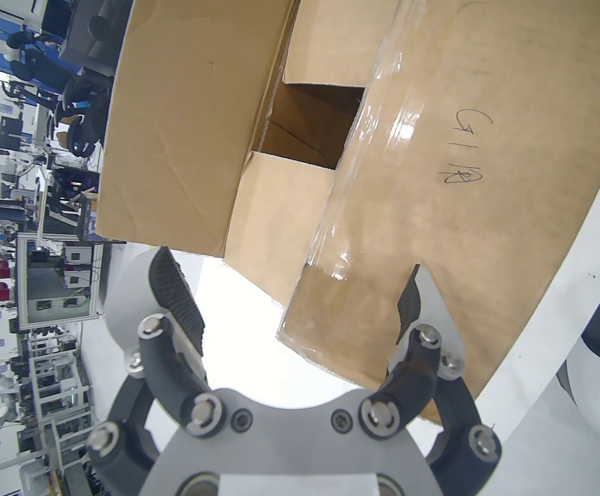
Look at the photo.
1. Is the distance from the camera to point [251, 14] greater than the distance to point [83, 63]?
No
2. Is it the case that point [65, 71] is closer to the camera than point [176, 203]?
No
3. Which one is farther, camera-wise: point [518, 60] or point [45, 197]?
Point [45, 197]
